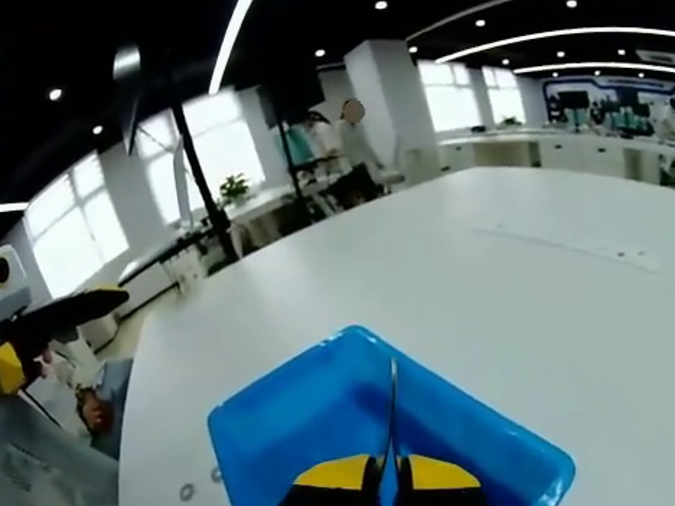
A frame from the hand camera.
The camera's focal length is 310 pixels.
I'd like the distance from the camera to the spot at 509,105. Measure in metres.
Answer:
5.197 m
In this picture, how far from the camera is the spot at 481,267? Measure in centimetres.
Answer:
33.2 cm
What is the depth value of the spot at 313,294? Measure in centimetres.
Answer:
40.2 cm
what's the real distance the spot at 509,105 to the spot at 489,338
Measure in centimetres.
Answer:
686.7 cm
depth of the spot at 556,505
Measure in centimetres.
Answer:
5.5 cm
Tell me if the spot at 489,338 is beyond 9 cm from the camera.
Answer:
yes
